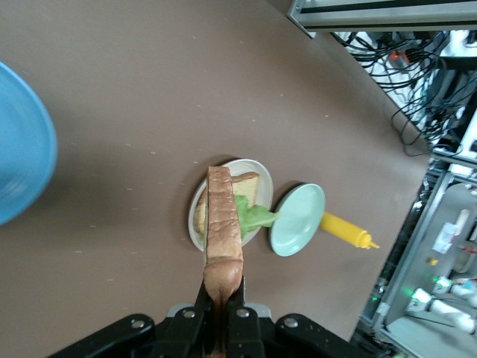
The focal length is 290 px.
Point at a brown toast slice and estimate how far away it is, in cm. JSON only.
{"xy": [223, 231], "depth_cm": 15.1}
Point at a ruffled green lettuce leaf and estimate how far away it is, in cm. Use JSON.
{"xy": [254, 215], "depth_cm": 57.5}
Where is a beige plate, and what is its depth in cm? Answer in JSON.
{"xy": [191, 223], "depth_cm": 50.3}
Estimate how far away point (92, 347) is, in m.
0.10
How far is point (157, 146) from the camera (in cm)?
43.0
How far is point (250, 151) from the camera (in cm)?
56.1
